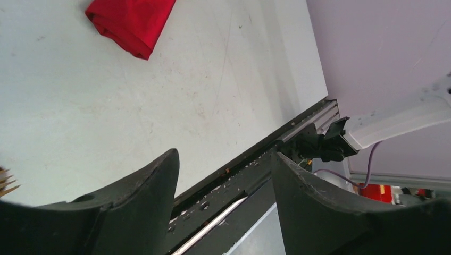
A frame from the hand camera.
How far does the fork sit from the gripper fingertips in inches? Reply in plain English.
Answer: I estimate 9.1 inches.
What is the depth value of the cloth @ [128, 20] in inches? Reply in plain English.
Answer: The depth is 11.8 inches.
Say whether the arm needs to shift left or right to align with the cloth. Reply in plain English.
Answer: Should be left.
